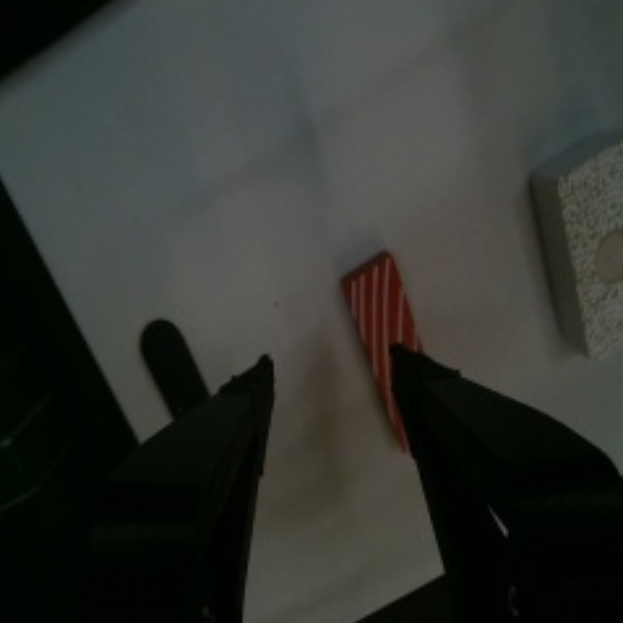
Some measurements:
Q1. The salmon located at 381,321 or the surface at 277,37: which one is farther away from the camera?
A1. The salmon located at 381,321.

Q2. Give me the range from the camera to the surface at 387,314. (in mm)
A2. Somewhere near 186 millimeters.

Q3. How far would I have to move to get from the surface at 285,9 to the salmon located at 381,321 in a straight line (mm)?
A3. Somewhere around 105 millimeters.

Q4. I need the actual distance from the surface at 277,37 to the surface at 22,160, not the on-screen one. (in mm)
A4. 111 millimeters

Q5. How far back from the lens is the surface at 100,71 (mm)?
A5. Close to 159 millimeters.

